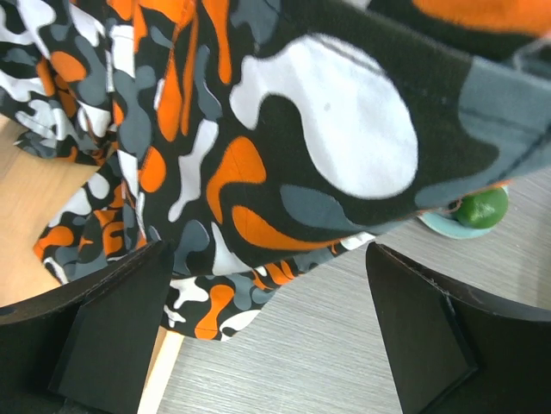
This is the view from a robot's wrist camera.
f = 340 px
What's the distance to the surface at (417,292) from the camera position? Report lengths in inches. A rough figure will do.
About 4 inches.

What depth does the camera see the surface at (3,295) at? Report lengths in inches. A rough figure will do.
Looks like 12 inches.

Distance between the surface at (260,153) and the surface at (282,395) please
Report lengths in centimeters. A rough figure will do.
About 34 centimeters, straight-line.

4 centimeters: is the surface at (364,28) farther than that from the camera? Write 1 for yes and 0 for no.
1

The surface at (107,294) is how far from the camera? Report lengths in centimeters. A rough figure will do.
Estimated at 9 centimeters.

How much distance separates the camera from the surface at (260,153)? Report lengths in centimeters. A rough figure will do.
Around 11 centimeters.

